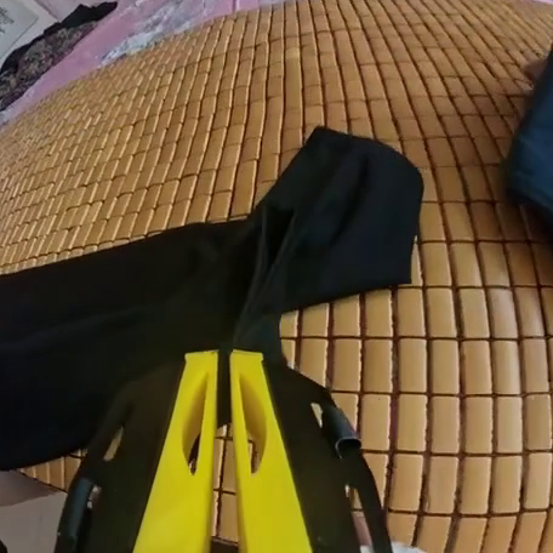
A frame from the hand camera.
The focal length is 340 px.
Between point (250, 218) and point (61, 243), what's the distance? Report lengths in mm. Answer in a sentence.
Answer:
A straight line from point (250, 218) to point (61, 243) would be 281 millimeters long.
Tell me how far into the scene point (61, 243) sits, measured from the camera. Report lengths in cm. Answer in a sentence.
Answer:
Point (61, 243) lies at roughly 40.8 centimeters from the camera.
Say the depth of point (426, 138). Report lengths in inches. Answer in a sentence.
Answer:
From the lens, point (426, 138) is about 12.8 inches away.
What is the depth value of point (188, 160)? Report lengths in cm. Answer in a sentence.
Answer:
Relative to the camera, point (188, 160) sits at a depth of 40.3 centimeters.
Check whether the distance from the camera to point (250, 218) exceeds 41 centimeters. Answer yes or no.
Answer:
No
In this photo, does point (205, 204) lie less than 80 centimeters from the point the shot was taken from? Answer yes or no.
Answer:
Yes
